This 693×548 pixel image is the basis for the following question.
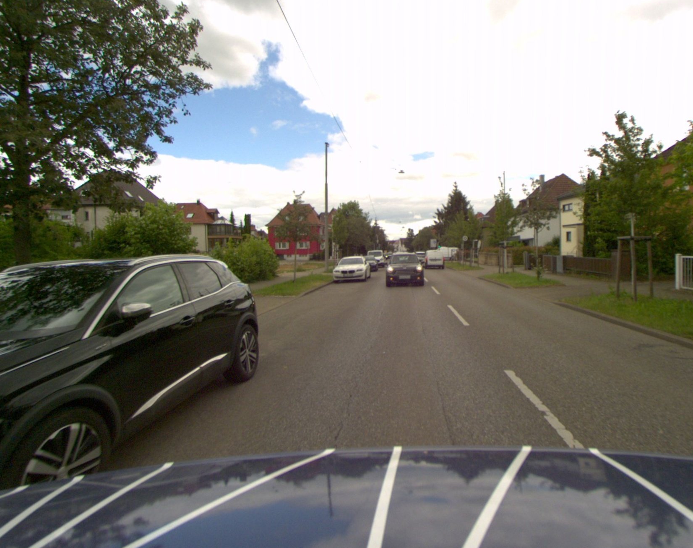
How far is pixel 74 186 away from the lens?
6559 mm

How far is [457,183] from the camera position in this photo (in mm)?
75641

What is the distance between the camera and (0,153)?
4.93 meters

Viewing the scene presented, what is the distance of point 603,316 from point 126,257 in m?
17.3

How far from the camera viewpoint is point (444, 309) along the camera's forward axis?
10768 millimetres

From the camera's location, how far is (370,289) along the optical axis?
685 inches

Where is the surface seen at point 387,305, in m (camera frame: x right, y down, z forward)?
(1.37, 0.99, 11.91)

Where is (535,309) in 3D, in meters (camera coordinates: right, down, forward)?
(5.53, 1.05, 10.52)

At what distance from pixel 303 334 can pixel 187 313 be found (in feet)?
15.0

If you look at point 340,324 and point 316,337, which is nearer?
point 316,337

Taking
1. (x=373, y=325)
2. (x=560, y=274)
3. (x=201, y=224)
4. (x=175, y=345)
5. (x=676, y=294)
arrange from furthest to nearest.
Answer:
1. (x=201, y=224)
2. (x=560, y=274)
3. (x=676, y=294)
4. (x=373, y=325)
5. (x=175, y=345)

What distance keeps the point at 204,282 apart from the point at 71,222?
2474mm

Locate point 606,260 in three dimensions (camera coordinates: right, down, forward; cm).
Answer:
(1157, -55, 1549)

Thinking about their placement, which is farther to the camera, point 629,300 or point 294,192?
point 294,192

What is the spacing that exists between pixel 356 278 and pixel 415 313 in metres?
11.2

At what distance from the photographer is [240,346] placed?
5.00 metres

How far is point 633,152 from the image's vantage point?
8642 millimetres

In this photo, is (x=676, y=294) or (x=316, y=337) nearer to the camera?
(x=316, y=337)

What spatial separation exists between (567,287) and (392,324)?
32.4ft

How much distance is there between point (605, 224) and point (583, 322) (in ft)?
35.2

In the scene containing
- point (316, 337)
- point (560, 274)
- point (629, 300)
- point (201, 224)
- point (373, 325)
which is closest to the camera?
point (316, 337)

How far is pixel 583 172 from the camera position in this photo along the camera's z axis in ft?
57.5

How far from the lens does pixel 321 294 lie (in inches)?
656
